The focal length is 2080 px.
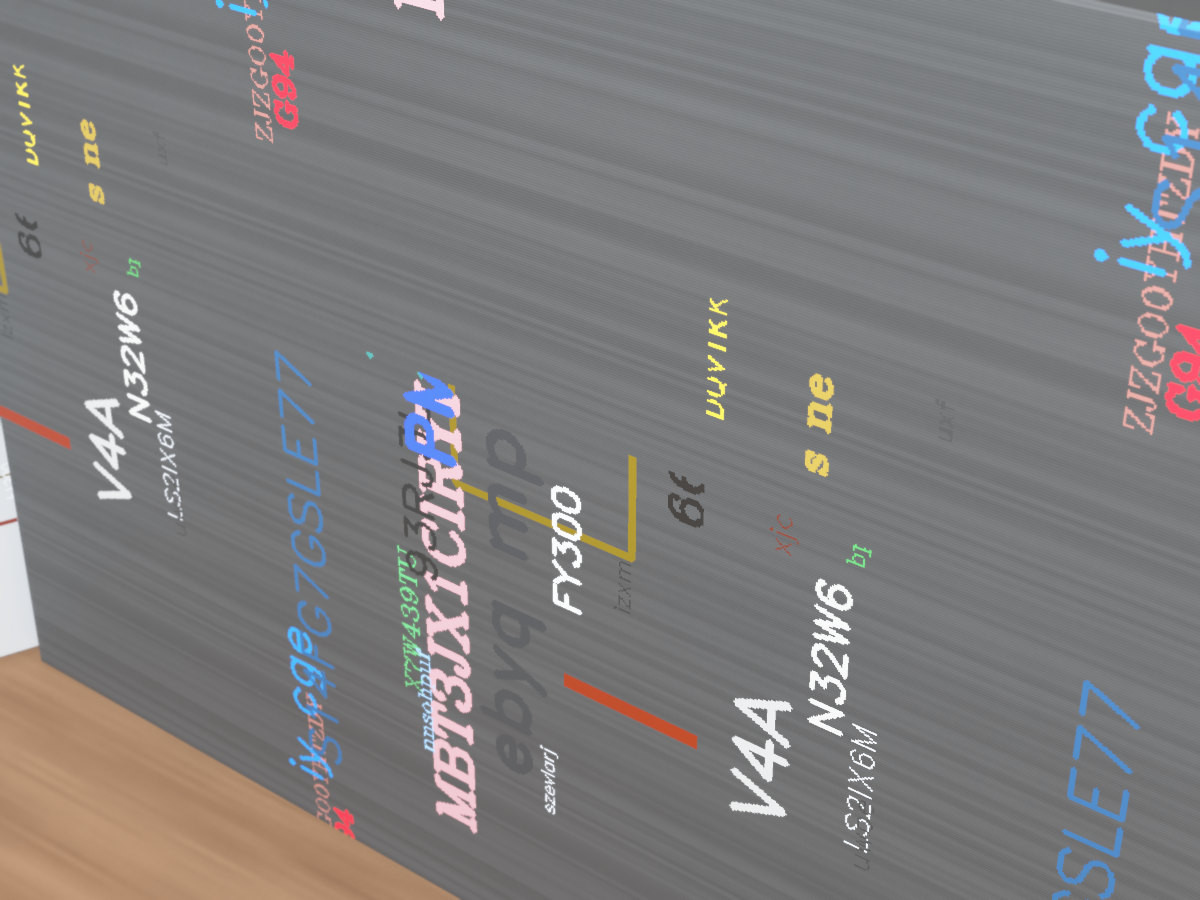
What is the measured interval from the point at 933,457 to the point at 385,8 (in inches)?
4.08

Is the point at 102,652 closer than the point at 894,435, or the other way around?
the point at 894,435

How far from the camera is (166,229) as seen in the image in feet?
1.171

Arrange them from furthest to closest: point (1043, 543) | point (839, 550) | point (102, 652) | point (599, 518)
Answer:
point (102, 652) → point (599, 518) → point (839, 550) → point (1043, 543)

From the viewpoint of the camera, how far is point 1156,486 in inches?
9.94

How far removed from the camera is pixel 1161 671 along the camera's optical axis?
10.35 inches

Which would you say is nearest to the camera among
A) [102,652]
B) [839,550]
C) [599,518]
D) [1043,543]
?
[1043,543]

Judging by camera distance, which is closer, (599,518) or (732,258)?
(732,258)

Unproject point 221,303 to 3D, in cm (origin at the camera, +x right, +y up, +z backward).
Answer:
(-6.5, 2.5, -35.6)

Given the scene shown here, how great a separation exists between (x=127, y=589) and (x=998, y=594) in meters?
0.202

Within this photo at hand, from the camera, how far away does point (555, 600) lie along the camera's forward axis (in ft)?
1.089

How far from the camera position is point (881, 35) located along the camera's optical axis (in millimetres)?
251

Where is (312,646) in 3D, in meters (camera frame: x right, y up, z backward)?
(-0.053, -0.036, -0.380)

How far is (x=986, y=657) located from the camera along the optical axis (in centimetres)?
28.0

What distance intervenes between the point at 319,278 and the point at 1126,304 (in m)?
0.141

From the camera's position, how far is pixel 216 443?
0.373 m

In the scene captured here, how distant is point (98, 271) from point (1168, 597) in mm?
205

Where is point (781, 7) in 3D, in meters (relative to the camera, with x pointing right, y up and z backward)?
(0.023, 0.055, -0.258)

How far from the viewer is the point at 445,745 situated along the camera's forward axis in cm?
36.7

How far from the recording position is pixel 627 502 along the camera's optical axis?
31.2 centimetres

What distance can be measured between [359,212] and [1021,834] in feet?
0.447

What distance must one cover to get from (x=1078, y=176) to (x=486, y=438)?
11.6cm
